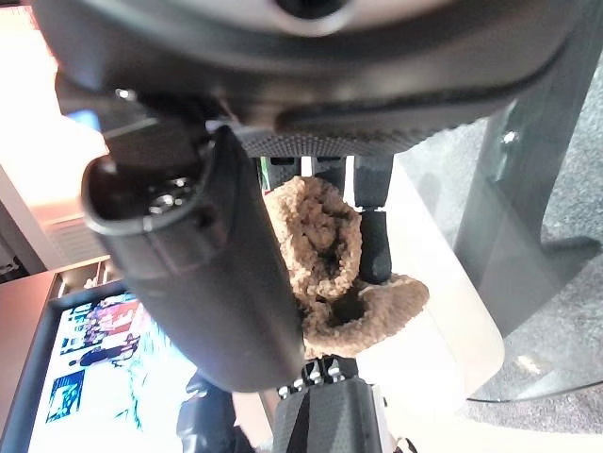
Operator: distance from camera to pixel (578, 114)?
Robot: about 0.178 metres
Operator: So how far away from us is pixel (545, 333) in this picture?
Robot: about 0.235 metres
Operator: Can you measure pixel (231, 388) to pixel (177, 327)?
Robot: about 0.033 metres
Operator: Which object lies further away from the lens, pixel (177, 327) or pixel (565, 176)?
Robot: pixel (565, 176)
